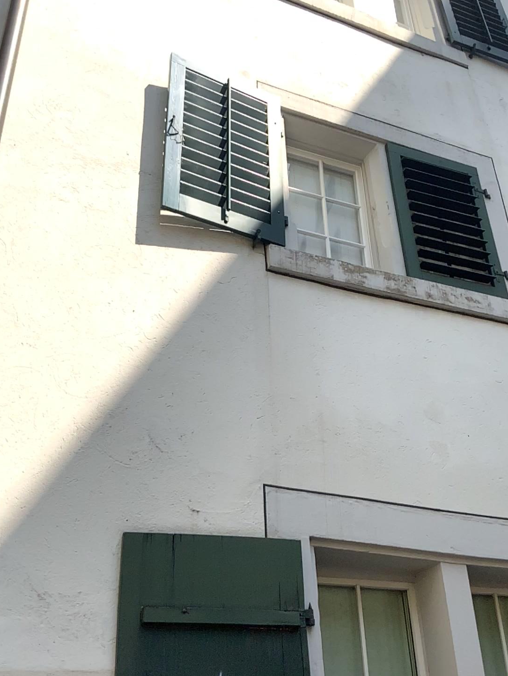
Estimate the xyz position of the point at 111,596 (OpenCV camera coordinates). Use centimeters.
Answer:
(-54, 98, 284)

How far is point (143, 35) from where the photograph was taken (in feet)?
15.1

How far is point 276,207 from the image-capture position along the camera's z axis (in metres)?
4.69

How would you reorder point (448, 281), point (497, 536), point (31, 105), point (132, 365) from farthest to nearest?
point (448, 281)
point (31, 105)
point (497, 536)
point (132, 365)

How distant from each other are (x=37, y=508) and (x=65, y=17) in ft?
9.36

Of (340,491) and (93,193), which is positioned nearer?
(340,491)

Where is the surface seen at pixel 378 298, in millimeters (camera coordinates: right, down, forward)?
(701, -221, 4211)

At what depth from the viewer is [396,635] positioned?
3.61 m

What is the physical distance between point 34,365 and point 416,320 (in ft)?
7.02

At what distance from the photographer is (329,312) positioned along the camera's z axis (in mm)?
4019

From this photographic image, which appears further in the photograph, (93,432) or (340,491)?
(340,491)

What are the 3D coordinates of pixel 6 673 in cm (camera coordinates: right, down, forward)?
(-85, 116, 259)

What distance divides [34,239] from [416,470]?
2.15 meters

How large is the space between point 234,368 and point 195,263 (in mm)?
614

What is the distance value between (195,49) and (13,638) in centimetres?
361

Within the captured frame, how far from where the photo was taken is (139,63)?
4482 mm

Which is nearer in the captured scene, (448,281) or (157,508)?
(157,508)

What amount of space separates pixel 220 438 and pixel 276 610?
786 mm

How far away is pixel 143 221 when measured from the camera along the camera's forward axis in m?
3.83

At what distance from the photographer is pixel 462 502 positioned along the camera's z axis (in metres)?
3.72

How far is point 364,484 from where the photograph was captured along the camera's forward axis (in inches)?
139

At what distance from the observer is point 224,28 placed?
4995 millimetres

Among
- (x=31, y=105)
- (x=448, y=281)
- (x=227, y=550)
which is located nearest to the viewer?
(x=227, y=550)
